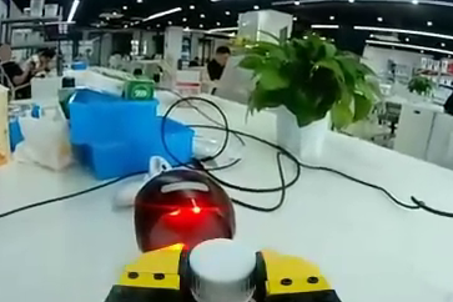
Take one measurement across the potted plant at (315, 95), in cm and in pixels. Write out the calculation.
Physical size: about 25.8 cm
Endpoints: (271, 41), (342, 128)
Size in pixels = sqrt((342 - 271)^2 + (128 - 41)^2) = 112 px
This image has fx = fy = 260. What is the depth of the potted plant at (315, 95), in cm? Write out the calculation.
Depth = focal length * physical size / size in pixels = 260 * 25.8 / 112 = 59.9 cm
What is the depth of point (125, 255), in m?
0.279
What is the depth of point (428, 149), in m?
1.998
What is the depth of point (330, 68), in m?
0.519
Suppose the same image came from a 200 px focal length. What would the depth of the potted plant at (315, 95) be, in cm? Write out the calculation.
Depth = focal length * physical size / size in pixels = 200 * 25.8 / 112 = 46.1 cm
